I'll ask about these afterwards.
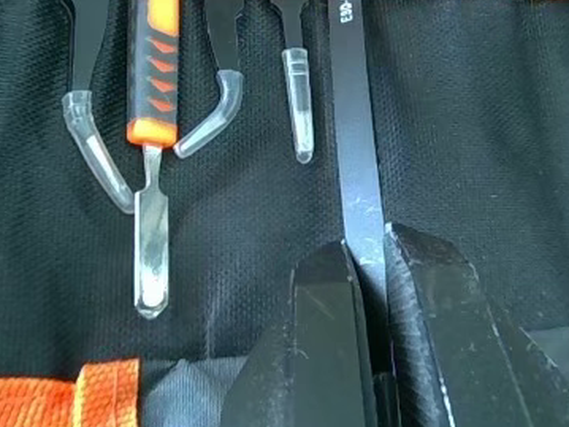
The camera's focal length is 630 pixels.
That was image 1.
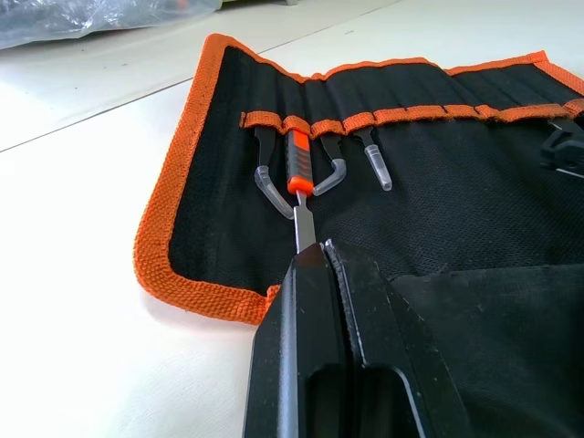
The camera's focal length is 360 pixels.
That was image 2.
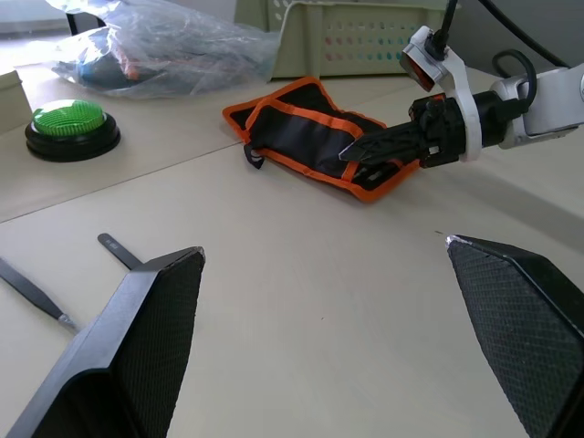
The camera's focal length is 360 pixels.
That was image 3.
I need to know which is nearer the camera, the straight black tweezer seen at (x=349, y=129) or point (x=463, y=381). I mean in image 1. point (x=463, y=381)
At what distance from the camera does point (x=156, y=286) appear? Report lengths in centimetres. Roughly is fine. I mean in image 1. 13
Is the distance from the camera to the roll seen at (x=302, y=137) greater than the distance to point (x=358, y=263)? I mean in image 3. Yep.
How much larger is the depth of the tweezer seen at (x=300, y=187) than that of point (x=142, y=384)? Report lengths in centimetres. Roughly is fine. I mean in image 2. 5
